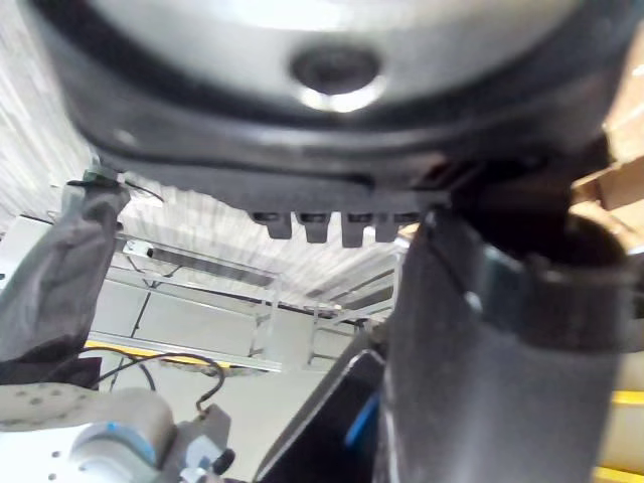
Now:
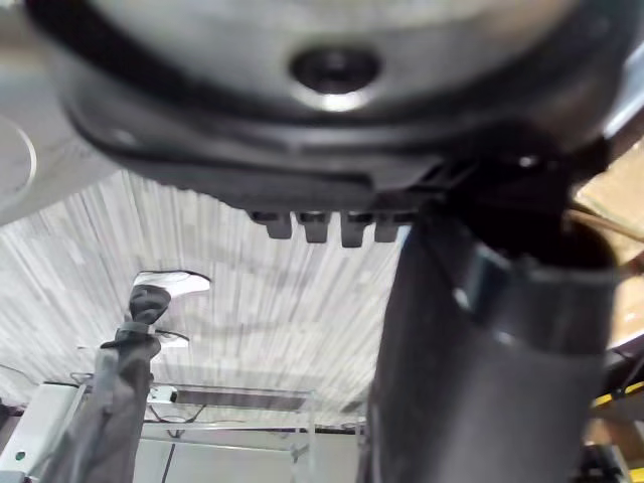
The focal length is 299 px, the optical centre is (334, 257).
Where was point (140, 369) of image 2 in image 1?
[107, 213]
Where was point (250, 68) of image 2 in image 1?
moved
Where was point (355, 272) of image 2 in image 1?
hidden
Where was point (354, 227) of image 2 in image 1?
on the gripper
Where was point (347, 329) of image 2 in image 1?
hidden
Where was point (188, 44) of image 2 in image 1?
moved
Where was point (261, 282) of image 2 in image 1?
hidden
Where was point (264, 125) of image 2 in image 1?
moved
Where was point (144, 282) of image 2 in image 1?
hidden
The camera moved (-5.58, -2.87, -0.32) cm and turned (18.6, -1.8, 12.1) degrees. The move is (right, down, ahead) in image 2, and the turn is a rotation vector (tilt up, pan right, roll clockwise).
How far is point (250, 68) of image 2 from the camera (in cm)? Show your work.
Match in image 1: it moved, so can't triangulate
Estimated depth ≈ 4.1 cm
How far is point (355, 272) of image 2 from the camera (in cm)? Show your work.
Match in image 1: hidden, so can't triangulate
Estimated depth ≈ 104.1 cm
